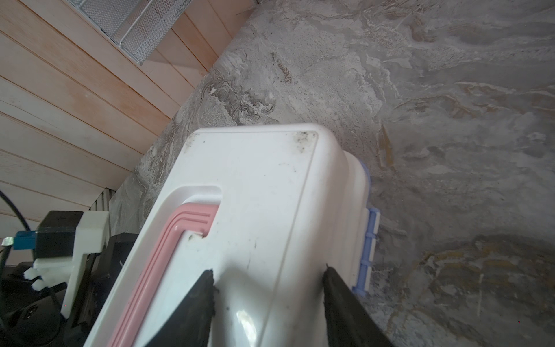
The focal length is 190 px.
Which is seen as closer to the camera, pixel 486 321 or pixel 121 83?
pixel 486 321

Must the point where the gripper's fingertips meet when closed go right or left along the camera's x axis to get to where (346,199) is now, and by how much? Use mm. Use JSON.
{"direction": "right", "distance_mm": 48}

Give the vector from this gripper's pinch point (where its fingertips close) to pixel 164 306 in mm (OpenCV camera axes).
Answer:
(-57, 24, 18)

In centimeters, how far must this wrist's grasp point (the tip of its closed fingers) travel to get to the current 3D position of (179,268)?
5.5

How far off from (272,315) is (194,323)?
0.029 m

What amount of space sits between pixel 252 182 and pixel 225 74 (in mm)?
452

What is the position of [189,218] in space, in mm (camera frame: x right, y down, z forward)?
(-51, 31, 133)

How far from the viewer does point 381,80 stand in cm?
24.2

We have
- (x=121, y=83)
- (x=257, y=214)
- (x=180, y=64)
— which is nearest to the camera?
(x=257, y=214)

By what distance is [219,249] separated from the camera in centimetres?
10.2

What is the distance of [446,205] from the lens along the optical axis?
0.160 meters

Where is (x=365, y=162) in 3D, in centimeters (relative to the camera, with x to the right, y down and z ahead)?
(11.1, -0.8, 21.1)

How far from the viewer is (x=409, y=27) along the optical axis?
254 millimetres

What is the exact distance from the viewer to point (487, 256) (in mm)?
137

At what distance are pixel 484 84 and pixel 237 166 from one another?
0.245m

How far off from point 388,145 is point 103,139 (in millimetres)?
676

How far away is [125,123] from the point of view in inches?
21.91

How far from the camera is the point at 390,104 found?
0.223m

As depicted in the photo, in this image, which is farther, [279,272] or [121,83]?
[121,83]

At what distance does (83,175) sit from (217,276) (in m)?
0.670

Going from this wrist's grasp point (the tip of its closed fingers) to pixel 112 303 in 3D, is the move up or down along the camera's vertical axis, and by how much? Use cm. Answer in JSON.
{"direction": "down", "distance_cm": 3.5}

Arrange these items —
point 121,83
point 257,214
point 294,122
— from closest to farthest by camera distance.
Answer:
point 257,214, point 294,122, point 121,83

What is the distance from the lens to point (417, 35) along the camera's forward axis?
242 millimetres

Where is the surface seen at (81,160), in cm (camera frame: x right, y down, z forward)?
(-50.2, -2.6, 53.4)

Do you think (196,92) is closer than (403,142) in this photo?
No

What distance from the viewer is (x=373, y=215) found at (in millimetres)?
120

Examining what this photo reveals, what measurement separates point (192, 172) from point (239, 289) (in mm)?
87
